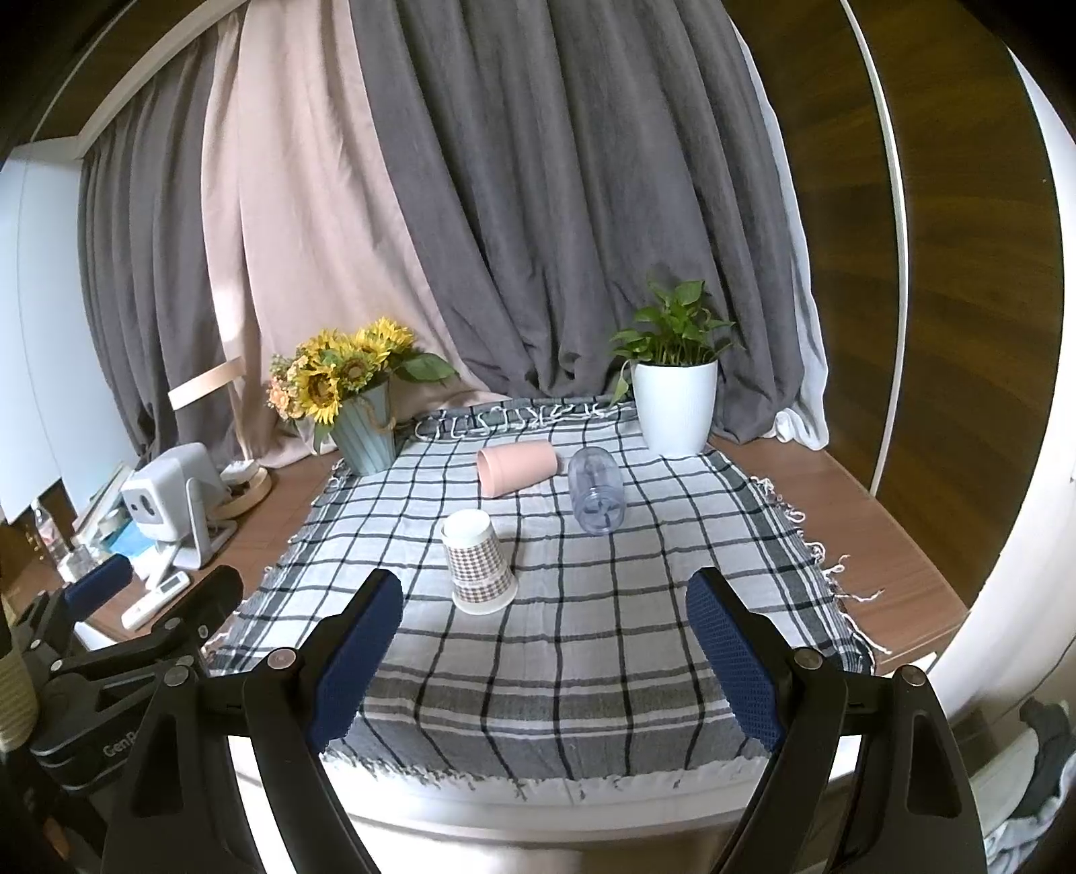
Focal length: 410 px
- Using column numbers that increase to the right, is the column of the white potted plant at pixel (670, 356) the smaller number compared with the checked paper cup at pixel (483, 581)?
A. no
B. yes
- A
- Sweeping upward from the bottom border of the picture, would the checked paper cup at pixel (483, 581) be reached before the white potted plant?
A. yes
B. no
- A
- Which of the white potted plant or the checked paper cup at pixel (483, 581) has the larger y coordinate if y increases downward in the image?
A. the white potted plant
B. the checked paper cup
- B
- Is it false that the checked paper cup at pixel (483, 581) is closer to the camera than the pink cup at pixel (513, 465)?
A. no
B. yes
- A
